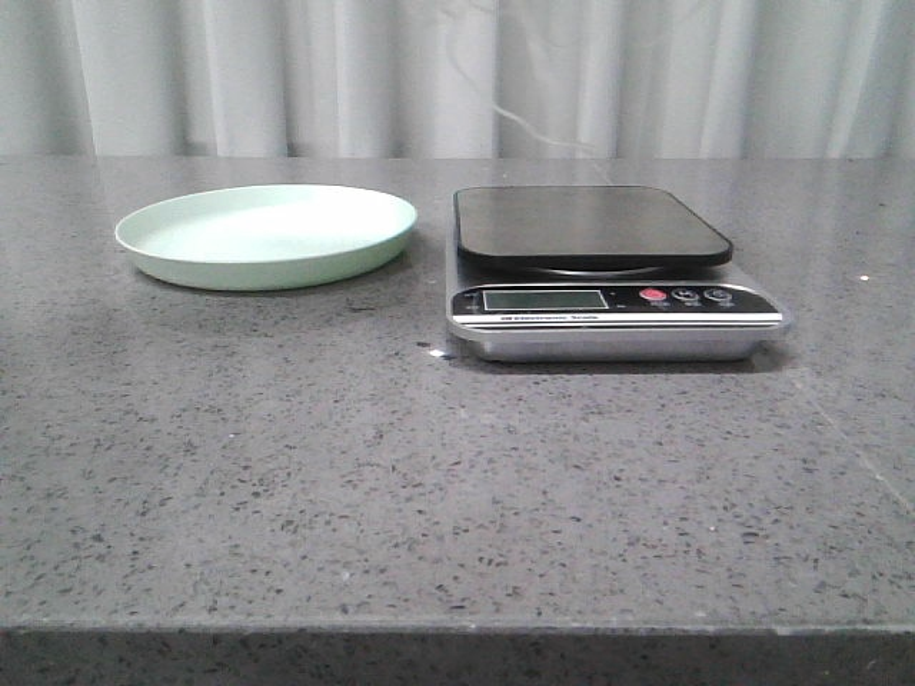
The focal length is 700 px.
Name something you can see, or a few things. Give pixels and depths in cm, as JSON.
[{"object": "black silver kitchen scale", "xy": [571, 290], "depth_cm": 32.6}, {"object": "white pleated curtain", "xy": [462, 79], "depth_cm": 73.6}]
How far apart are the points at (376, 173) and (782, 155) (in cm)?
47.1
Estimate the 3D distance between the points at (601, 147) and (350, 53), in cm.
28.1
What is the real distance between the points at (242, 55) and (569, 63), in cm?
34.9
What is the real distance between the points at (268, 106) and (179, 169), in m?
0.133
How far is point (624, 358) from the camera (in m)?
0.298
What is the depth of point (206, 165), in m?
0.835
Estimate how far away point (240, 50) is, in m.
0.725
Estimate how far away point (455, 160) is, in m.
0.770
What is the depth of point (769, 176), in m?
0.832
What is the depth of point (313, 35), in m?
0.781
